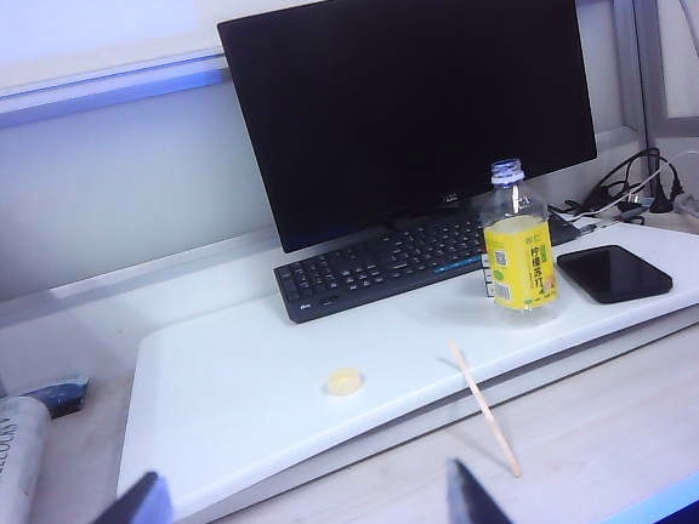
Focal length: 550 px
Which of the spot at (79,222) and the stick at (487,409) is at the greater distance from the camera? the spot at (79,222)
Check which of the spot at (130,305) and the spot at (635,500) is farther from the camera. the spot at (130,305)
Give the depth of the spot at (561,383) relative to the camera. roughly 57.2 cm
